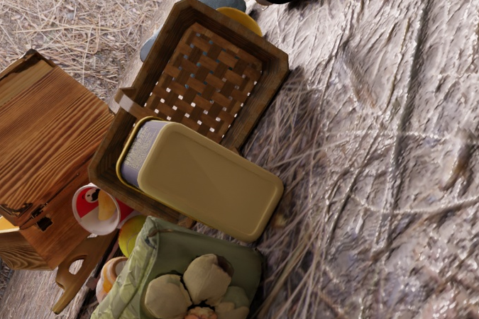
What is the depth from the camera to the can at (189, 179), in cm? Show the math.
Edges: (127, 140), (272, 215)
True size across the view ≈ 15.5 cm
Size in the image = √((272 - 127)² + (215 - 140)²) = 163 px
Focal length ≈ 650 px
Distance = focal length × true size / size in the image = 650 × 15.5 / 163 = 61.8 cm
